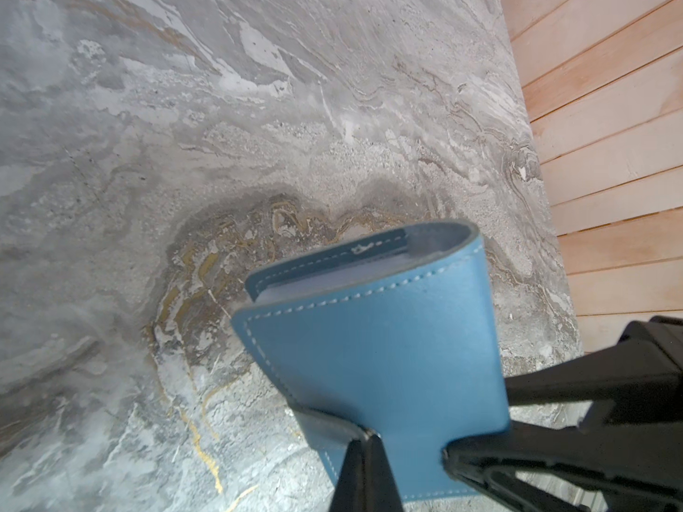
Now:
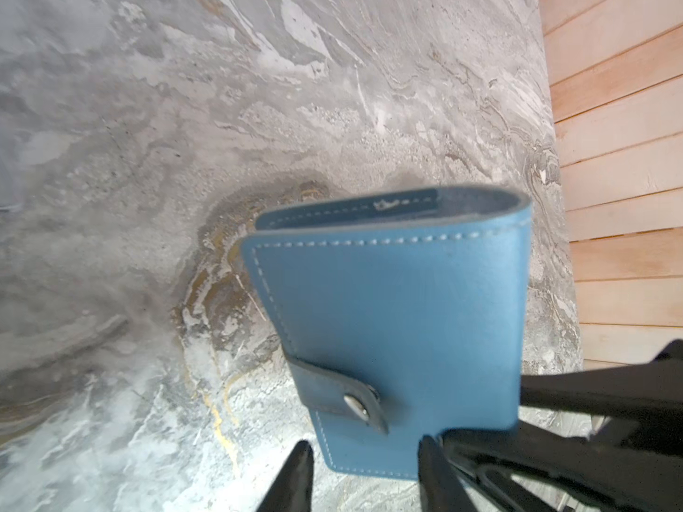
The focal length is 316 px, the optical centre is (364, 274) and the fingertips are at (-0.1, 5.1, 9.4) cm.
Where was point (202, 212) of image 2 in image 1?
[170, 231]
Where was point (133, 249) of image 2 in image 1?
[101, 272]
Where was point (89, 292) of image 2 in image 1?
[57, 316]
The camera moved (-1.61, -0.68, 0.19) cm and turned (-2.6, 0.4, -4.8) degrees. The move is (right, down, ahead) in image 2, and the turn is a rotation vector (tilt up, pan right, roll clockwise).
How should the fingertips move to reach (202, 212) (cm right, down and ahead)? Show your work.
Same point in image 1: (170, 231)
Lens distortion: small
Corrected for the turn = (170, 231) rotated by (2.6, -0.4, 4.8) degrees = (170, 200)
Parallax in x = 170 - 202 = -32 px
Pixels from centre = 170 - 364 = -194 px
Depth = (focal length × move right - pixels from centre × move ahead) / parallax = (316 × (-1.61) - (-194) × 0.19) / (-32) = (-508.76 - (-36.86)) / (-32) = -471.9 / (-32) = 14.7 cm
Right of the camera ≈ -7.5 cm
Down from the camera ≈ -2.7 cm
From the fingertips = (right, down, depth) - fingertips = (-7.5, -2.7, 14.7) - (-0.1, 5.1, 9.4) = (-7.4, -7.8, 5.3) cm
Is that point where the fingertips would close? no
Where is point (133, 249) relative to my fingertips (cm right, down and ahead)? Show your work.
Same point in image 1: (101, 272)
Lens distortion: small
Corrected for the turn = (101, 272) rotated by (2.6, -0.4, 4.8) degrees = (98, 235)
Parallax in x = 98 - 133 = -35 px
Pixels from centre = 98 - 364 = -266 px
Depth = (focal length × move right - pixels from centre × move ahead) / parallax = (316 × (-1.61) - (-266) × 0.19) / (-35) = (-508.76 - (-50.54)) / (-35) = -458.22 / (-35) = 13.1 cm
Right of the camera = (x - centre x) × depth / focal length = (133 - 364) × 13.1 / 316 = -9.6 cm
Down from the camera = (y - centre y) × depth / focal length = (249 - 274) × 13.1 / 316 = -1.0 cm
From the fingertips = (right, down, depth) - fingertips = (-9.6, -1.0, 13.1) - (-0.1, 5.1, 9.4) = (-9.5, -6.1, 3.7) cm
Is that point where the fingertips would close? no
